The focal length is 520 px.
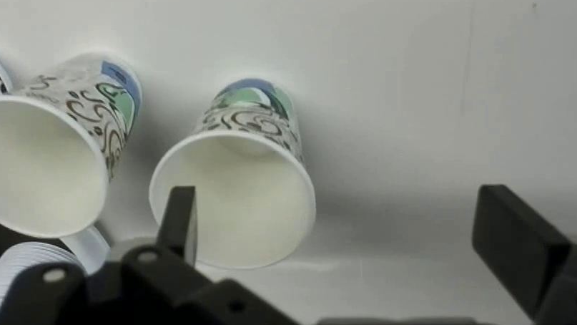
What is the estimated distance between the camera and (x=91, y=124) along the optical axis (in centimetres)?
27.7

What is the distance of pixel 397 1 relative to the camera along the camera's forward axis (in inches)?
12.95

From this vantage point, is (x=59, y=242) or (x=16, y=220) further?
(x=59, y=242)

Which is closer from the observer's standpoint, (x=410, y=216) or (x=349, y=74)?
(x=349, y=74)

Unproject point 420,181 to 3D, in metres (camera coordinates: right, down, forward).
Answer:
(0.096, 0.013, 0.398)

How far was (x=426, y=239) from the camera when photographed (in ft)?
1.403

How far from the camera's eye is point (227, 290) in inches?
3.79

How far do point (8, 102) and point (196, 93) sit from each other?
0.451 ft

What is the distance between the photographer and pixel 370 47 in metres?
0.345

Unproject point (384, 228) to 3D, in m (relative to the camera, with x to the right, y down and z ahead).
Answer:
(0.074, 0.051, 0.424)

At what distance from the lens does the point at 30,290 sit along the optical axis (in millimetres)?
99

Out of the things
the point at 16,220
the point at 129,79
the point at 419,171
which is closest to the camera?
the point at 16,220

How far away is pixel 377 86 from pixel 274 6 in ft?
0.289

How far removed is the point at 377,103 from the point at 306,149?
0.061 metres

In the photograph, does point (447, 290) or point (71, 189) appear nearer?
point (71, 189)

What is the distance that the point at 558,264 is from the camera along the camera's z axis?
0.128 m

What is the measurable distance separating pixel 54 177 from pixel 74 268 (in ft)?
0.797

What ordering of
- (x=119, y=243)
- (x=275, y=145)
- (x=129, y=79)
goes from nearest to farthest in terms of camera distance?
1. (x=275, y=145)
2. (x=129, y=79)
3. (x=119, y=243)

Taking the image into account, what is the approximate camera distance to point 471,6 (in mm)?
329

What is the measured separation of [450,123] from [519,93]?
0.046 meters

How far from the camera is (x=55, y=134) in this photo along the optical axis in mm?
333

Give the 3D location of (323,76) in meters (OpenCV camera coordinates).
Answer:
(0.023, -0.059, 0.357)

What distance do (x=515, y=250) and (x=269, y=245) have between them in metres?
0.173
